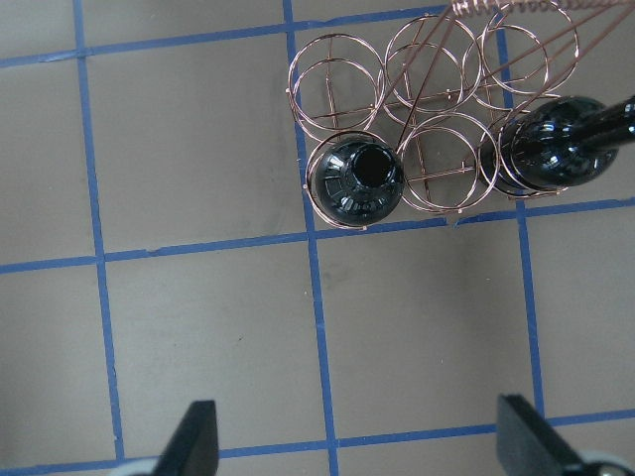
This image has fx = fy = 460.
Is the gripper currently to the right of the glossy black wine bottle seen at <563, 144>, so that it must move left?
no

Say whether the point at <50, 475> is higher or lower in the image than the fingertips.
lower

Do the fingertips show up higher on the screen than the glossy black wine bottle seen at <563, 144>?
no

